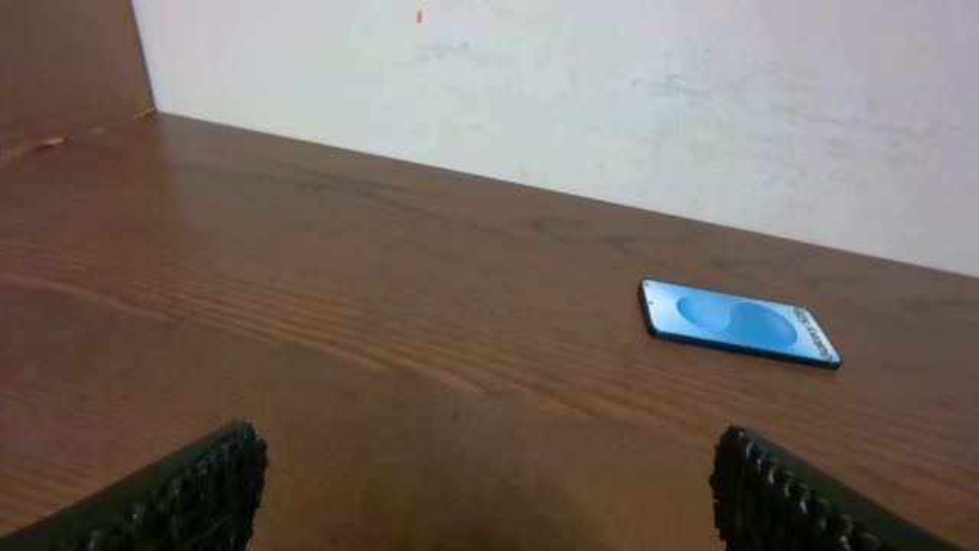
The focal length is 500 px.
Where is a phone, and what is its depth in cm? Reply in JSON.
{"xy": [695, 316], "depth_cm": 40.6}
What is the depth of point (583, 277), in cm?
44.9
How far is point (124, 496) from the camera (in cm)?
6.4
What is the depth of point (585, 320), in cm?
39.5
